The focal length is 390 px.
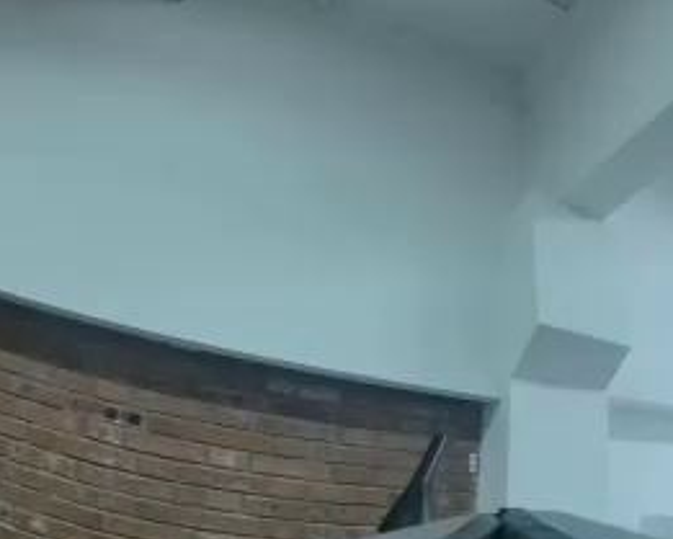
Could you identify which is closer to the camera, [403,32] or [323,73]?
[323,73]

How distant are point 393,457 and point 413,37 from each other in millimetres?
1838

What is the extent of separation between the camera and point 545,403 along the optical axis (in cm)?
102.9

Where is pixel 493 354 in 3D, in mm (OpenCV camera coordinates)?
(488, 271, 1152)

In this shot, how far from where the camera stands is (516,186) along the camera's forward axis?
148.1 centimetres

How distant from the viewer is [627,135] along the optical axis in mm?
934

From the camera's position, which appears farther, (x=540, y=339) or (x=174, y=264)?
(x=174, y=264)

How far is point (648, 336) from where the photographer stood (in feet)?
4.118

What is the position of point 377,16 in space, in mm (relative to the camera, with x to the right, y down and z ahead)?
(121, -1232, 1810)

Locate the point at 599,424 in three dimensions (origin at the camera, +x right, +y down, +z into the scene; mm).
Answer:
(831, 511, 1006)

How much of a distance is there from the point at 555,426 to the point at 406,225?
2.708ft

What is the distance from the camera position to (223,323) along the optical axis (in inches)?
43.47

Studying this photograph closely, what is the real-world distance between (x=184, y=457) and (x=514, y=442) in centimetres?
94.1

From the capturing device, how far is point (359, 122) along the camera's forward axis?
1.482 metres

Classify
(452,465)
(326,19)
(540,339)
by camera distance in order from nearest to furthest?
1. (540,339)
2. (452,465)
3. (326,19)

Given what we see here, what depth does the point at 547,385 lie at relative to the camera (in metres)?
1.056

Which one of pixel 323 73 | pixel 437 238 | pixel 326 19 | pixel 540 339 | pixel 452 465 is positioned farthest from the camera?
pixel 326 19

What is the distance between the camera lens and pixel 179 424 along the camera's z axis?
1104mm

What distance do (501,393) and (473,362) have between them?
0.443 ft

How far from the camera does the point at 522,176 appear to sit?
4.951 ft

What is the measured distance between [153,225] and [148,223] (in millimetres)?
19

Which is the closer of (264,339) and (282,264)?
(264,339)

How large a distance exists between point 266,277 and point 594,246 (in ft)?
3.524
